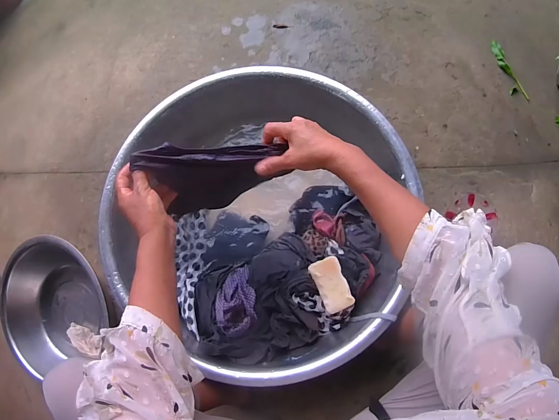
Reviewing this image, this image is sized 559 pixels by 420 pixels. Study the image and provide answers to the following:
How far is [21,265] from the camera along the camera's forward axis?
686 mm

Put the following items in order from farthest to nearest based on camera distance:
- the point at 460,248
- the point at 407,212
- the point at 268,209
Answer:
the point at 268,209 > the point at 407,212 > the point at 460,248

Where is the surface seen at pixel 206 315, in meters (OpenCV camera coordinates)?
(-0.143, 0.219, 0.612)

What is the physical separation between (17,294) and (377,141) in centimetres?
105.1

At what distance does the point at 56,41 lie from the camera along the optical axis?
107.3 cm

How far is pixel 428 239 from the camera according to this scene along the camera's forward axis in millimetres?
331

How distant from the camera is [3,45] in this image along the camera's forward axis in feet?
3.846

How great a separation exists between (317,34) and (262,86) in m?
0.436

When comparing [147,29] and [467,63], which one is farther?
[147,29]

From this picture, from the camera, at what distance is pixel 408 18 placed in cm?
94.5

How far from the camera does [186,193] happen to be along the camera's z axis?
51.9 centimetres

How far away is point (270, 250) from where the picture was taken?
2.284ft

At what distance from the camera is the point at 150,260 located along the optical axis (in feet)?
1.236

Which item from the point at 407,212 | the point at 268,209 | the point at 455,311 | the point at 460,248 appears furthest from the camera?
the point at 268,209

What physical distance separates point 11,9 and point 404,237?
2.499m

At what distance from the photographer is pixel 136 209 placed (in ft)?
1.317

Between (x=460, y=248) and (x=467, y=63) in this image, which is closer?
(x=460, y=248)

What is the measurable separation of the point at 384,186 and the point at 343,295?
0.956ft

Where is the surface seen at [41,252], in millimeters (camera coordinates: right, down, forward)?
(-658, 151, 708)

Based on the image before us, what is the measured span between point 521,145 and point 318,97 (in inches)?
29.53

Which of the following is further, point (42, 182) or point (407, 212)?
point (42, 182)

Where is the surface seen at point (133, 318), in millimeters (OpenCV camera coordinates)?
(-164, 132, 329)

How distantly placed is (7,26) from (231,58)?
1.772m
